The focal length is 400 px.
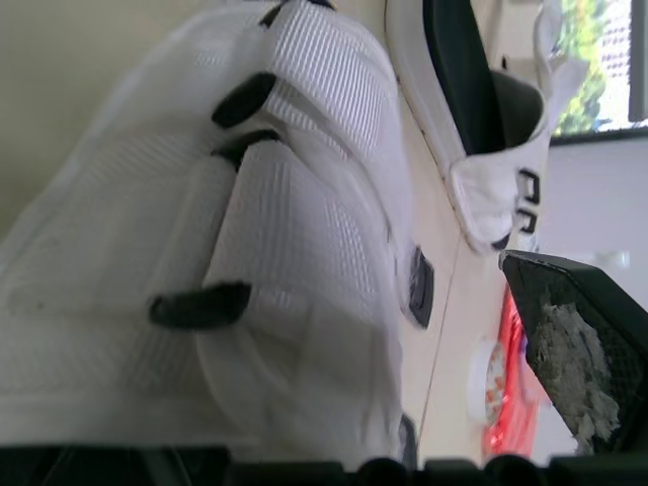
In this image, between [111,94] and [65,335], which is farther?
[111,94]

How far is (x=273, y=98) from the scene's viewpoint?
81 millimetres

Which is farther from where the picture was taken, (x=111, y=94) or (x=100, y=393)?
(x=111, y=94)

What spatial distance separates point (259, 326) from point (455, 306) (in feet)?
0.891

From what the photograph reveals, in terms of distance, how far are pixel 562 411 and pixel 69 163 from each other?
114mm

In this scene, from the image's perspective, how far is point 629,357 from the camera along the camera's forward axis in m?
0.061

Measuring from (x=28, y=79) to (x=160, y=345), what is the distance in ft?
0.207

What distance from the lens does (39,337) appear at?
0.065 meters

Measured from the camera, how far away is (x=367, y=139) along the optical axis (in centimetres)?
9.3

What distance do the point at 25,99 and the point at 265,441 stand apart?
0.083m

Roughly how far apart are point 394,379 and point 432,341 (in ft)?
0.669

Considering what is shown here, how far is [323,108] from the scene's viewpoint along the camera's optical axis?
83 mm

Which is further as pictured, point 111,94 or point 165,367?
point 111,94

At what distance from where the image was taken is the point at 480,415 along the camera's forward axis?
36.1 centimetres

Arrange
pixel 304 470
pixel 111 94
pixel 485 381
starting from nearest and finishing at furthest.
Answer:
1. pixel 304 470
2. pixel 111 94
3. pixel 485 381

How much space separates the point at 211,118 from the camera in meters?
0.082

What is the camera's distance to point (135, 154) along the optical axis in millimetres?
80

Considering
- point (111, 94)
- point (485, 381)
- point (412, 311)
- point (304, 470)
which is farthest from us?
point (485, 381)

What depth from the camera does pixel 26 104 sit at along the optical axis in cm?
8.1

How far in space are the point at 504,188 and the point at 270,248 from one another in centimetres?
24.3

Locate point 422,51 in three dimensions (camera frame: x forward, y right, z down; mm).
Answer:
(204, 51, -102)

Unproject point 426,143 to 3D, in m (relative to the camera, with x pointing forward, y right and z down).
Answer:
(0.248, 0.065, -0.066)

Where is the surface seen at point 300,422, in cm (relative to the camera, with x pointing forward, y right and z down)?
(7.2, -0.4, 3.2)
